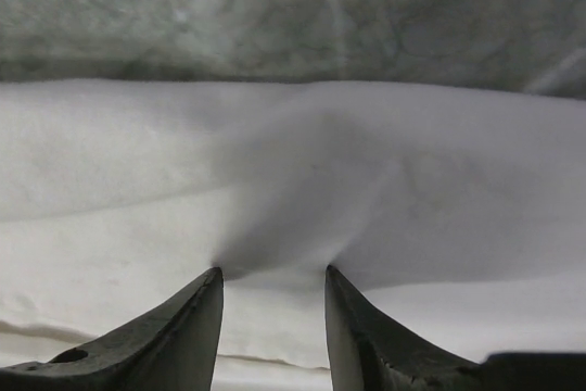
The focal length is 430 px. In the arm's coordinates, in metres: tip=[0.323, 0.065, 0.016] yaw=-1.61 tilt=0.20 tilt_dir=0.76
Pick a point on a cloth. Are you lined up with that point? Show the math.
Cloth: at (468, 206)
Where the gripper would land: (272, 278)
Error right in the picture: about 0.056 m
Error up in the picture: about 0.038 m
Picture right, in the arm's axes = (cos(yaw), sin(yaw)) = (cos(-1.61), sin(-1.61)) = (-0.039, -0.999)
Picture up, in the arm's axes = (-sin(yaw), cos(yaw)) = (0.999, -0.039)
Move = error right * picture right + error up * picture up = 0.056 * (-0.039, -0.999) + 0.038 * (0.999, -0.039) = (0.036, -0.057) m
Goal = tip + move = (0.323, 0.065) + (0.036, -0.057) = (0.359, 0.008) m
Distance to move = sqrt(0.036^2 + (-0.057)^2) = 0.067 m
Lined up (within 0.02 m)? 0.067 >= 0.02, so no
